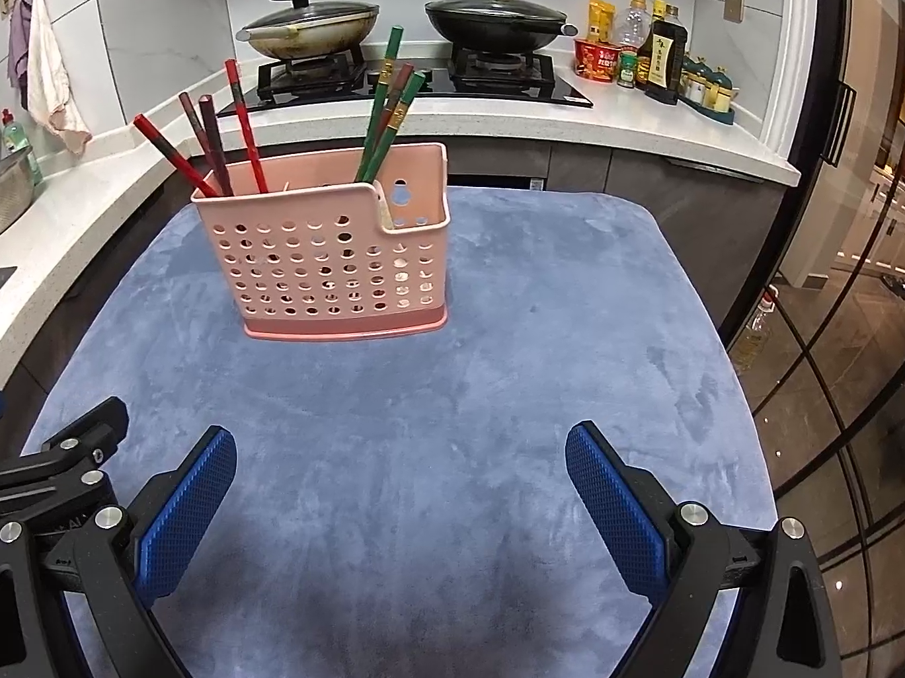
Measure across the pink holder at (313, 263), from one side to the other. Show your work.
Real size ≈ 15.8 cm
Edge pixels: (316, 152), (331, 340)
Apparent size = √((331 - 316)² + (340 - 152)²) = 189 px
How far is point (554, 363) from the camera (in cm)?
32.1
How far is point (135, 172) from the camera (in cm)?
55.2
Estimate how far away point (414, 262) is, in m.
0.30
